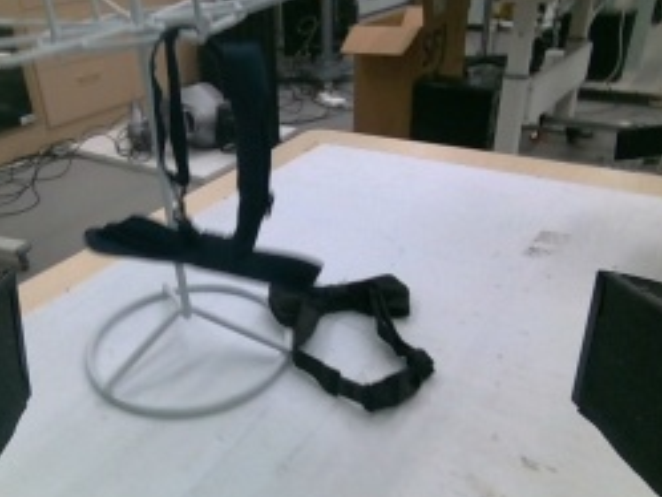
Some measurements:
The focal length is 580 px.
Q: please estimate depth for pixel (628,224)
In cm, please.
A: 53.2 centimeters.
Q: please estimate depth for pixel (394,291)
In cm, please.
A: 41.6 centimeters.
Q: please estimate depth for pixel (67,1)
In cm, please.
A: 253.1 centimeters.
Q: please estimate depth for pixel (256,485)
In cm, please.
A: 28.3 centimeters.
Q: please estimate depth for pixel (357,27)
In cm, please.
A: 223.6 centimeters.
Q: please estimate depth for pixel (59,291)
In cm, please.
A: 43.9 centimeters.
